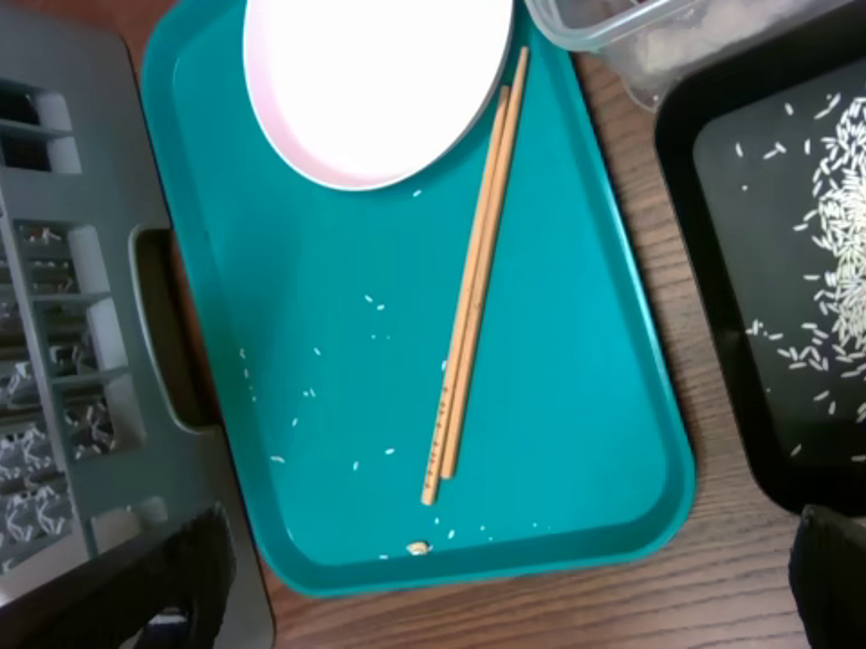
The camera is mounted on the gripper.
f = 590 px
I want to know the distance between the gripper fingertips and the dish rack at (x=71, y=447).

~36.6 cm

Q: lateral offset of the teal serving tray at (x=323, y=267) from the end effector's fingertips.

12.1 cm left

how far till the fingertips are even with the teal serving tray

~28.2 cm

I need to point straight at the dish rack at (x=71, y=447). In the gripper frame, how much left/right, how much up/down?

26.4 cm left / 14.2 cm down

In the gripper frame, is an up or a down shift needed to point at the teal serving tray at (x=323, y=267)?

down

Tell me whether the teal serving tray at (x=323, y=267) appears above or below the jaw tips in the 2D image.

above

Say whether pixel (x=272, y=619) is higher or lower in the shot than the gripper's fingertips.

lower

